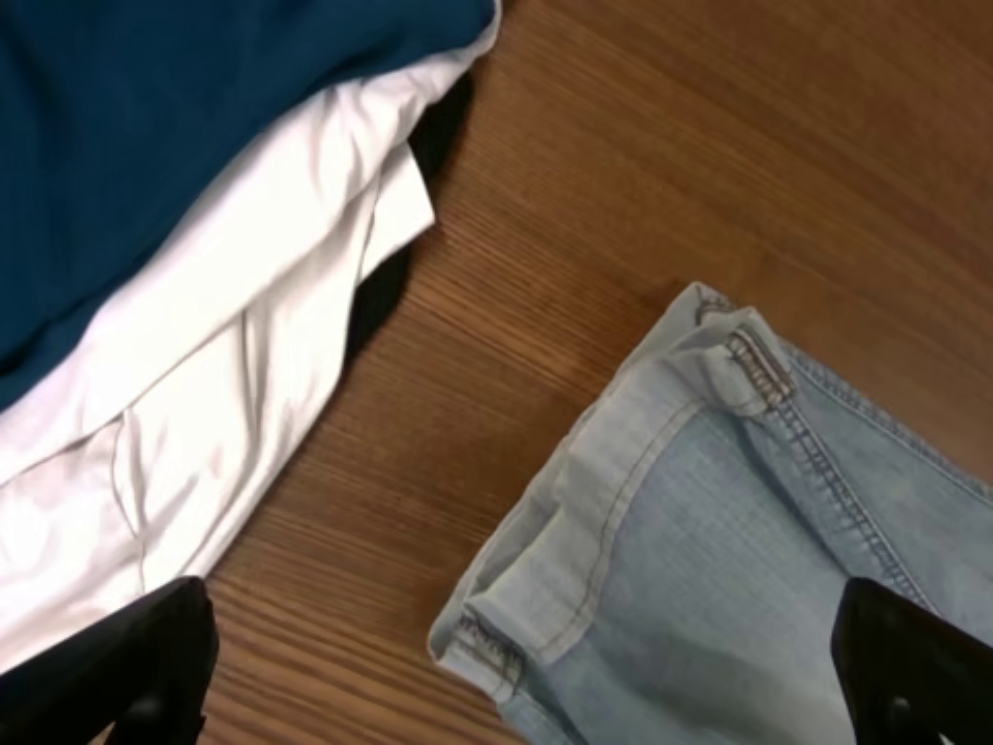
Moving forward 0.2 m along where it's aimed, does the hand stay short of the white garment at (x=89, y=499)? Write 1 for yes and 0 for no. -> 0
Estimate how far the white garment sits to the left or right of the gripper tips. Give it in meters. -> Approximately 0.137 m to the left.
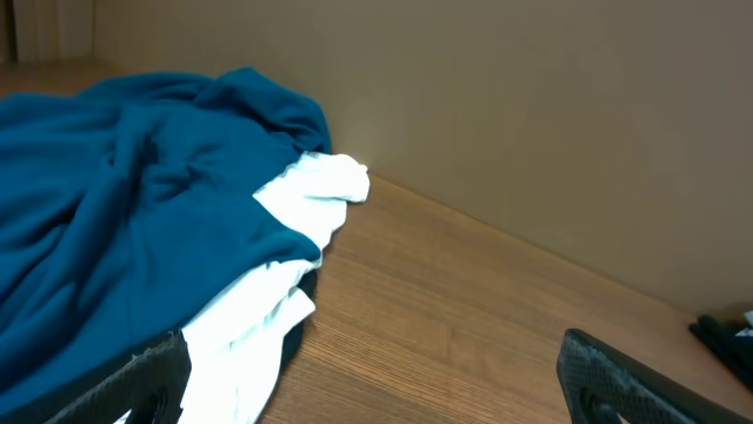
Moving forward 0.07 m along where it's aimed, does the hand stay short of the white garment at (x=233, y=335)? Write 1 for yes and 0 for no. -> 1
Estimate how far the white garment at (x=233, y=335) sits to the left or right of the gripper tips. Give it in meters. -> Approximately 0.096 m to the left.
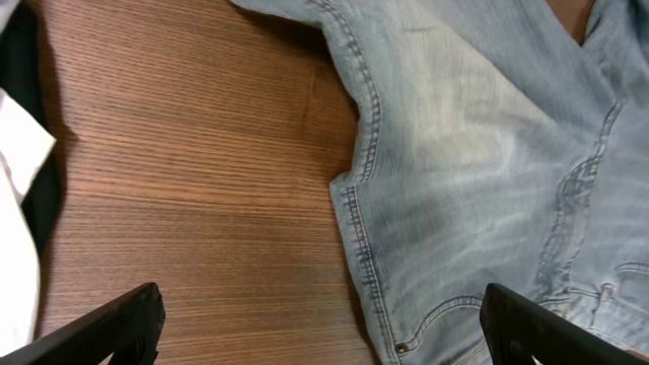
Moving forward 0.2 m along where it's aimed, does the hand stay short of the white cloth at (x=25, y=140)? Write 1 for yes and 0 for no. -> 0
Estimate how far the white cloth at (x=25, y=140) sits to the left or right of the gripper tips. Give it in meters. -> Approximately 0.137 m to the left.
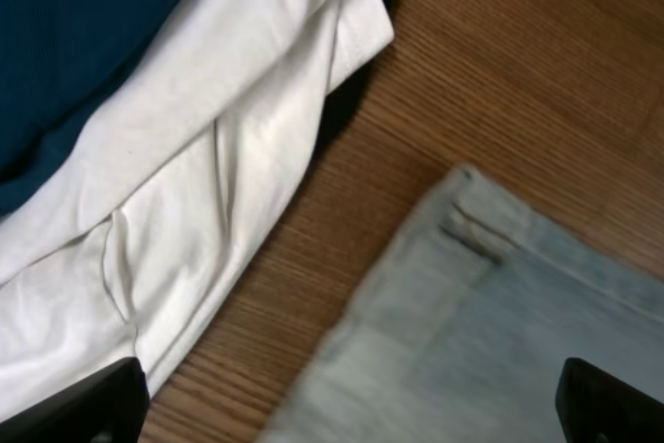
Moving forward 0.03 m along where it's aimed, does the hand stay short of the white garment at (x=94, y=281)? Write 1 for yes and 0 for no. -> 1
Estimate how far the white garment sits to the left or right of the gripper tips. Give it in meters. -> Approximately 0.090 m to the left.
